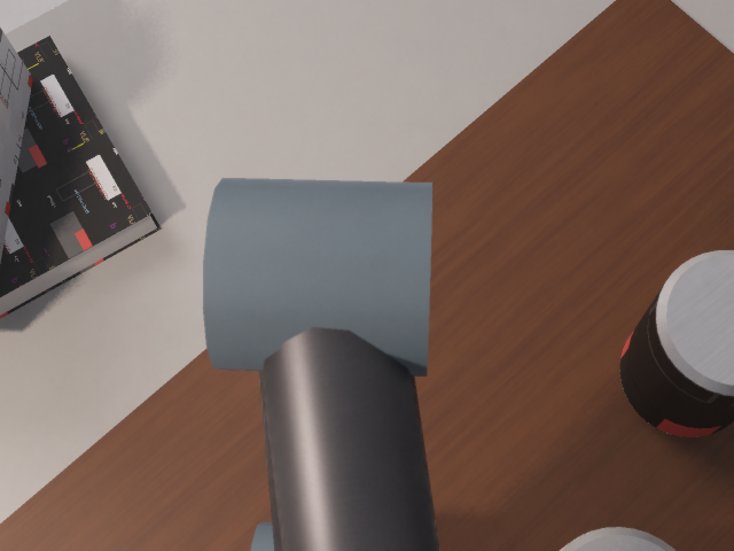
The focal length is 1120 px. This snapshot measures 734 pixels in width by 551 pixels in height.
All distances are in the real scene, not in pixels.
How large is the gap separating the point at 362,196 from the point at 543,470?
0.973 feet

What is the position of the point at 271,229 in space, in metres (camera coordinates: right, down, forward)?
(-0.032, -0.016, 0.377)

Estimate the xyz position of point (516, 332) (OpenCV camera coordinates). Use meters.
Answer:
(0.088, 0.033, 0.657)

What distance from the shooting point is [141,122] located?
713 millimetres

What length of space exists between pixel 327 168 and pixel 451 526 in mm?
231

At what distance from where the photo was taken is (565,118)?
0.700 meters

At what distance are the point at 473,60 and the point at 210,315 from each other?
1.288 feet

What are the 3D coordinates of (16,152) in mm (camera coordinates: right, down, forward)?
(-211, -74, 674)

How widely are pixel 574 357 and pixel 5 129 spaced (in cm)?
35.7

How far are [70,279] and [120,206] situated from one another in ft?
0.187

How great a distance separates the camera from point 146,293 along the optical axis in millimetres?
675

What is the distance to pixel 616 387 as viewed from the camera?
64.4cm

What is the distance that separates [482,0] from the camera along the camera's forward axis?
733 millimetres

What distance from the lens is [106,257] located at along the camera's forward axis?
0.683 meters

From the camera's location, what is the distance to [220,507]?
63.0 centimetres

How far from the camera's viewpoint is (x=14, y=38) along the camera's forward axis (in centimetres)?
73.7

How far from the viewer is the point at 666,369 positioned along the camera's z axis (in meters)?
0.551
